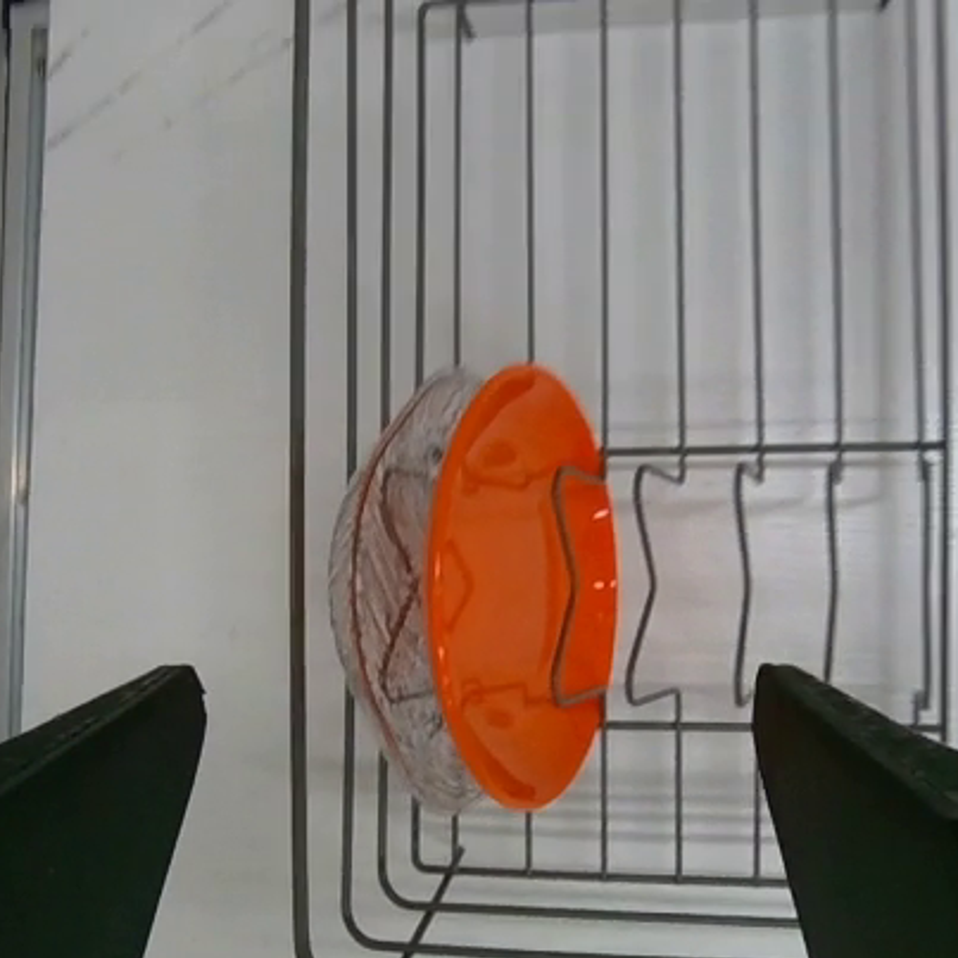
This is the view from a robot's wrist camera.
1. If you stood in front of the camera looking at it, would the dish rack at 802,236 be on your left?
yes
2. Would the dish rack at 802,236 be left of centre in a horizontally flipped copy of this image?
yes
